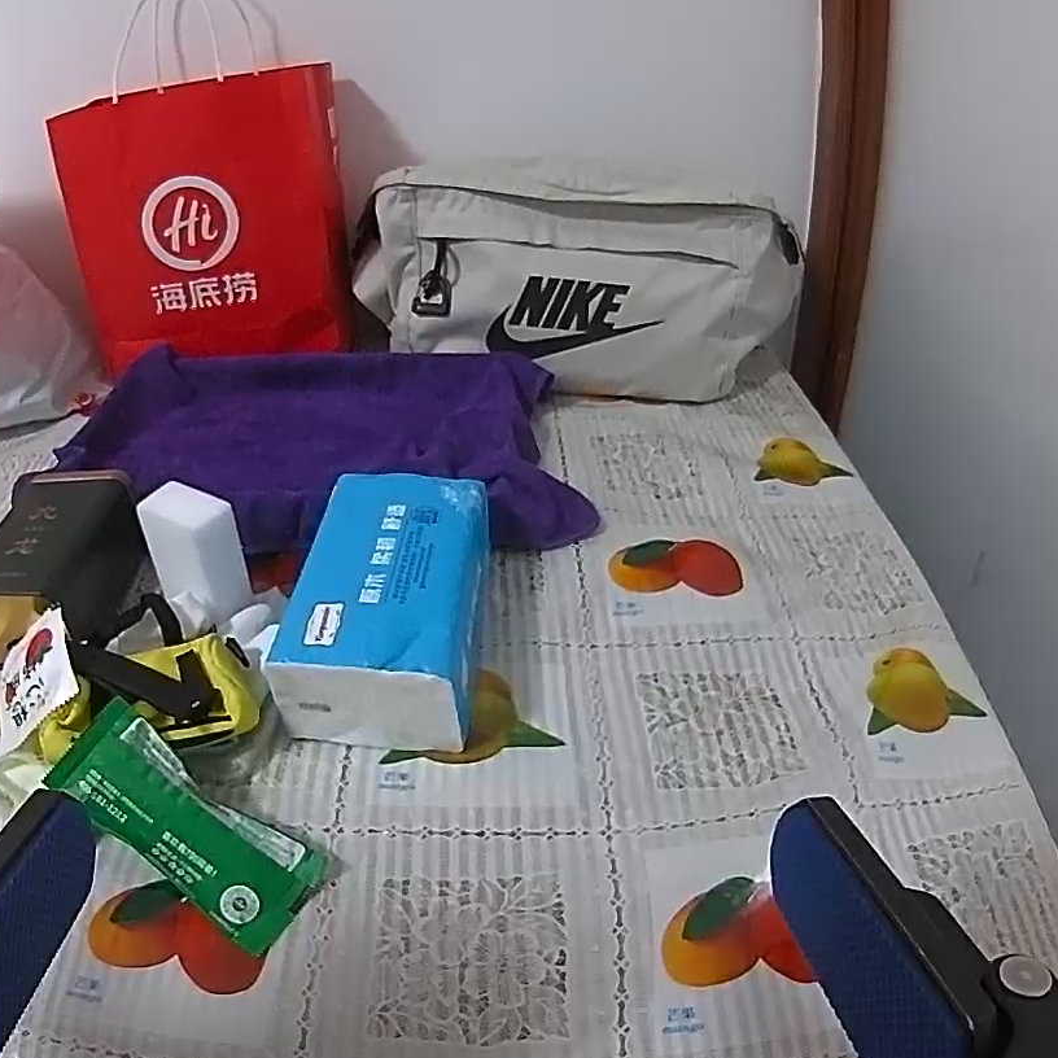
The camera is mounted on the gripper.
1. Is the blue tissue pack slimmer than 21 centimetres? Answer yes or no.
yes
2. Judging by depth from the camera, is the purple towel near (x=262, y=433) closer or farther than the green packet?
farther
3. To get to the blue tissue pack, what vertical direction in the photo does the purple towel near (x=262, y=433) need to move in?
down
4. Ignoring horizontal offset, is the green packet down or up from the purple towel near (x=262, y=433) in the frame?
down
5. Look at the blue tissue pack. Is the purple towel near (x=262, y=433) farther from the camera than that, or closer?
farther
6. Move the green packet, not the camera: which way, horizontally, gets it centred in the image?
right
